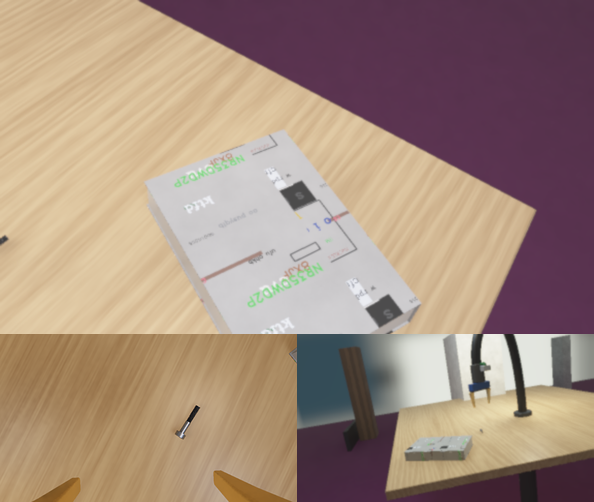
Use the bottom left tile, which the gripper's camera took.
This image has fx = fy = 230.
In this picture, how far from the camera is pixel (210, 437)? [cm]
~25.7 cm
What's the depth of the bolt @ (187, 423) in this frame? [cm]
~24.7 cm
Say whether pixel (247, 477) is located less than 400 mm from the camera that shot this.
Yes
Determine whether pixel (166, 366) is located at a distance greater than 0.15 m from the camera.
Yes
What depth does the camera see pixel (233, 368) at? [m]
~0.256 m
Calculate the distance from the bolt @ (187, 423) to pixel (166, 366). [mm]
~67 mm
